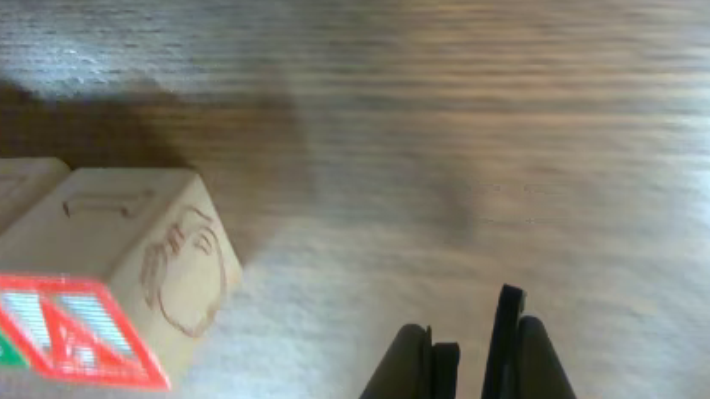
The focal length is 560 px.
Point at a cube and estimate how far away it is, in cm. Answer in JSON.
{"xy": [106, 275], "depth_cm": 9.0}
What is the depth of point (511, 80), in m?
0.089
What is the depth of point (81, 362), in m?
0.103
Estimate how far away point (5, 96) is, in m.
0.110
